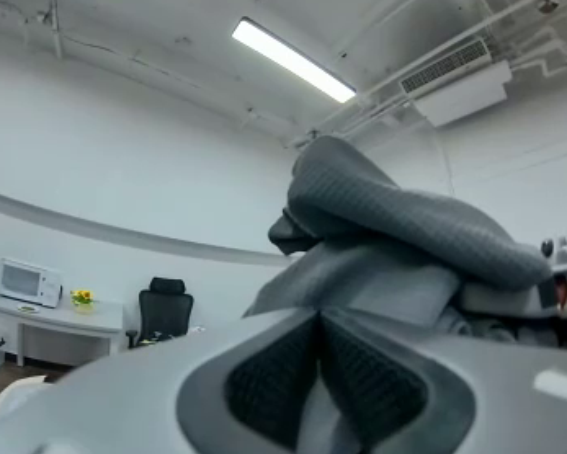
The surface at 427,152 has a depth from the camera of 2.5 m.
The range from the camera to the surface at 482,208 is 2.0 m.
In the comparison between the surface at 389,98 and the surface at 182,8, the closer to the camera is the surface at 182,8.
